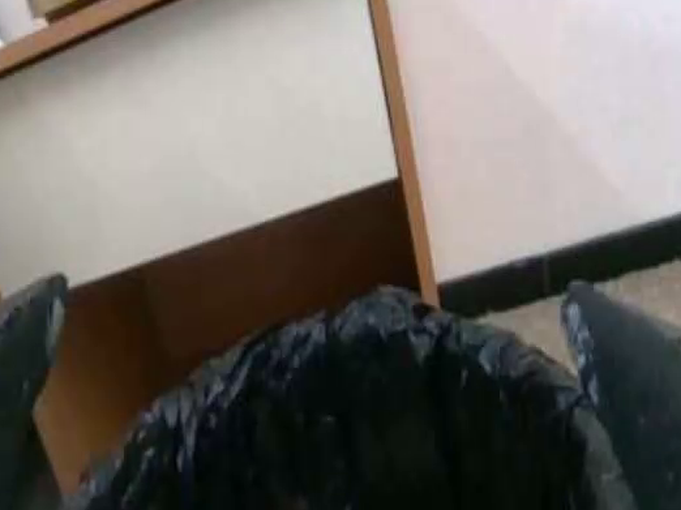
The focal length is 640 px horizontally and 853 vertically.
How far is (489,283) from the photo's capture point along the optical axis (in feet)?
2.832

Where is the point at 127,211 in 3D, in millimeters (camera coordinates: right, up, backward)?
(-178, 27, -514)

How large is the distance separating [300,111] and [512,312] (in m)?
0.469

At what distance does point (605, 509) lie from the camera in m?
0.251

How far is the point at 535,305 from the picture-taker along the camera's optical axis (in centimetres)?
86.0

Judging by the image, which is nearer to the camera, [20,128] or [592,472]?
[592,472]

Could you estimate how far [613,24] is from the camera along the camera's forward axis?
0.782 m

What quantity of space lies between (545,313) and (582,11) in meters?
0.275

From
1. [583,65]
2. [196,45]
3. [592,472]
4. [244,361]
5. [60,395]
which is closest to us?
[592,472]

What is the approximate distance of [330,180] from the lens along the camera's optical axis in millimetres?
505

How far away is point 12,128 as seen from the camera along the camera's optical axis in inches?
19.46

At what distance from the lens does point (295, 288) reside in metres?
0.851

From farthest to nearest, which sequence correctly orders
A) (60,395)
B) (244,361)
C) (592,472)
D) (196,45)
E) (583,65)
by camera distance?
1. (583,65)
2. (60,395)
3. (196,45)
4. (244,361)
5. (592,472)

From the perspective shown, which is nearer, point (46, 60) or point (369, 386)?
point (369, 386)

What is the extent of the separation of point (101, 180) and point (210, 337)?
0.392 metres

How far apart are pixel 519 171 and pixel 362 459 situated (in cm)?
52.5

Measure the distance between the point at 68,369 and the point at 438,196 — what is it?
1.580 ft

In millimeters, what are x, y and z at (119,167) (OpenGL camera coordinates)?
(-180, 53, -503)

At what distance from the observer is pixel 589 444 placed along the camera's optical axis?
276 millimetres

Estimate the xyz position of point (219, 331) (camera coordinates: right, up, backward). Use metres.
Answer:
(-0.169, -0.081, -0.872)

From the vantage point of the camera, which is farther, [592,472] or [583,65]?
[583,65]

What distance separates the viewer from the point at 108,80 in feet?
1.586

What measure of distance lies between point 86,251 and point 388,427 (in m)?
0.298
